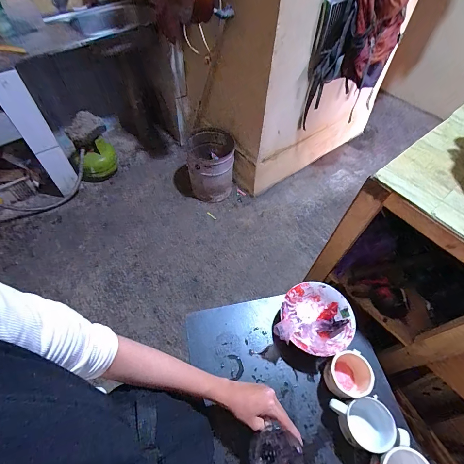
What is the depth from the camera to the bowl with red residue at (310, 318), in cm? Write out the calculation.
Opposite edges: (274, 326), (356, 326)
Real size across the view ≈ 17.9 cm
Apparent size = 356 − 274 = 82 px
Focal length ≈ 280 px
Distance = focal length × real size ÷ apparent size = 280 × 17.9 ÷ 82 = 61.1 cm
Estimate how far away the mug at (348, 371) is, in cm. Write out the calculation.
Opposite edges: (323, 374), (374, 374)
Real size across the view ≈ 10.1 cm
Apparent size = 374 − 323 = 51 px
Distance = focal length × real size ÷ apparent size = 280 × 10.1 ÷ 51 = 55.5 cm
